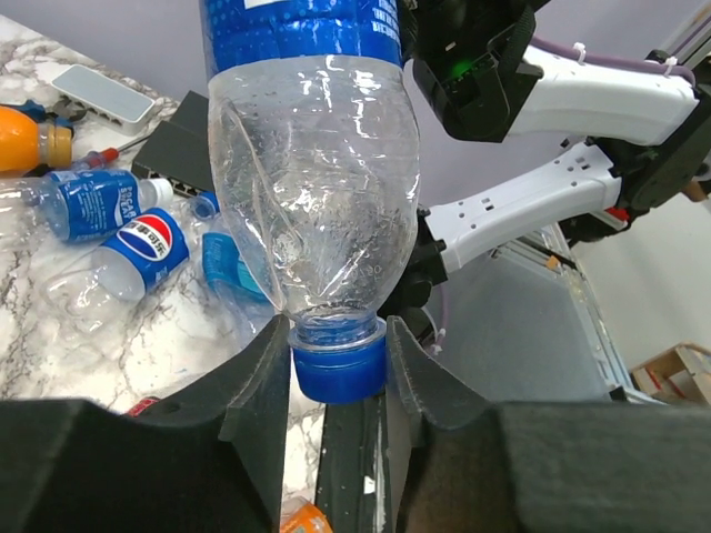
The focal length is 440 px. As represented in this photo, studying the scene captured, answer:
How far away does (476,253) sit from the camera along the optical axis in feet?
1.534

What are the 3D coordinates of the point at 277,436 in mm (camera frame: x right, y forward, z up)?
(-21, 113, -43)

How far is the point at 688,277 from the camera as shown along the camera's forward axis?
188.9 cm

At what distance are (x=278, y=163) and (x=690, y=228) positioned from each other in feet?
7.767

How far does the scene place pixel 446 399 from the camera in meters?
0.079

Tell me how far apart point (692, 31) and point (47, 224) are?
0.812 m

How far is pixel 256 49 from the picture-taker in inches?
4.24

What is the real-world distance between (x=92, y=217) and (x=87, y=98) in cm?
22.0

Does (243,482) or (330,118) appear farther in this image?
(330,118)

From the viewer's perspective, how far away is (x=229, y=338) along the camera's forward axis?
44.5 centimetres

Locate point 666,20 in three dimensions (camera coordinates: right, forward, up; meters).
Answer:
(0.415, 0.583, 0.340)

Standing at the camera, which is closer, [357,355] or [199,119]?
[357,355]

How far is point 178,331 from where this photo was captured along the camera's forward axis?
16.63 inches

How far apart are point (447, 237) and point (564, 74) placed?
18.6cm

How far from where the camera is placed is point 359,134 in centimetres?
11.3

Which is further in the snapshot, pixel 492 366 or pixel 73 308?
pixel 492 366

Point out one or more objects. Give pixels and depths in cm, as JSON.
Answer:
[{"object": "dark box", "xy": [172, 143], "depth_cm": 54.9}, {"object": "white box", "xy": [100, 91], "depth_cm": 54.9}]

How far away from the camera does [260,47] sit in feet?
0.352
